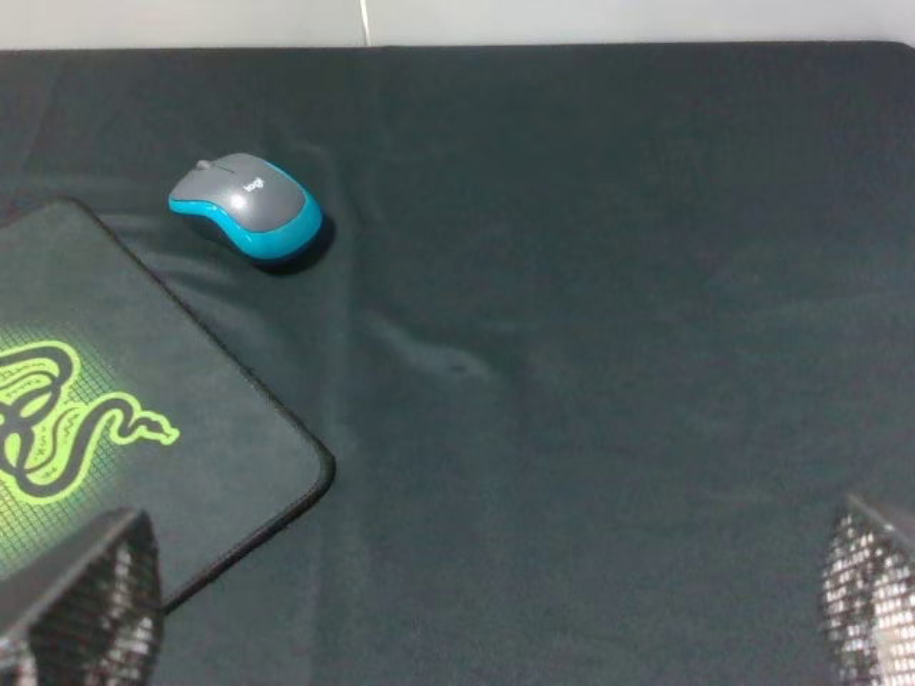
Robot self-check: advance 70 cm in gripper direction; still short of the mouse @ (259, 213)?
no
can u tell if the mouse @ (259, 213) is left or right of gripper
left
